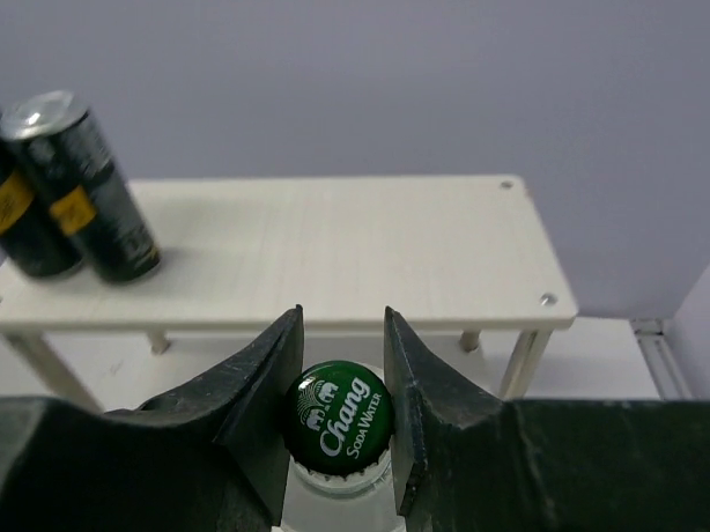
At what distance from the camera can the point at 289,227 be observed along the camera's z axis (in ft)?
1.439

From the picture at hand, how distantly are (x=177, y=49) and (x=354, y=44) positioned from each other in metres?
0.213

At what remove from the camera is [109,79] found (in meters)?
0.575

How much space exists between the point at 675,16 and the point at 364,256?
0.424 metres

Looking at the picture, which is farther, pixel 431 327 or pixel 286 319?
pixel 431 327

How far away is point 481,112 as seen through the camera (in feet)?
1.848

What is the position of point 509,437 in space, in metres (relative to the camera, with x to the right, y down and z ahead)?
(0.011, 0.013, 0.033)

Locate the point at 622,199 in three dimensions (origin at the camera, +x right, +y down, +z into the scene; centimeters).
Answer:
(37.7, -9.4, 63.1)

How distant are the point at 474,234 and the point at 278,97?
12.44 inches

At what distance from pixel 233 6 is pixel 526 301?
1.444 feet

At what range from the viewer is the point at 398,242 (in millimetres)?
417

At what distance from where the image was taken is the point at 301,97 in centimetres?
57.0

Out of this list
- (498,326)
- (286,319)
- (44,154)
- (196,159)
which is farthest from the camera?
(196,159)

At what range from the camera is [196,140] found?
62.6 centimetres

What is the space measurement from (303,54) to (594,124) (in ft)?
1.211

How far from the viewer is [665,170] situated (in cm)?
59.5

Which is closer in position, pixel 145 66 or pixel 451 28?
pixel 451 28

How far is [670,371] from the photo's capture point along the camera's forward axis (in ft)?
2.354

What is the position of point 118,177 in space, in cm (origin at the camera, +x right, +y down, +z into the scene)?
(-17.9, -6.7, 34.3)

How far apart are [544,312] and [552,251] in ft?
0.245

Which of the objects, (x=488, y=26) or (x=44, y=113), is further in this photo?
(x=488, y=26)

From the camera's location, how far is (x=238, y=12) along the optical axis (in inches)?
19.82

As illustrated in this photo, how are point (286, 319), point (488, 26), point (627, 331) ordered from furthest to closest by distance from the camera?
point (627, 331) → point (488, 26) → point (286, 319)
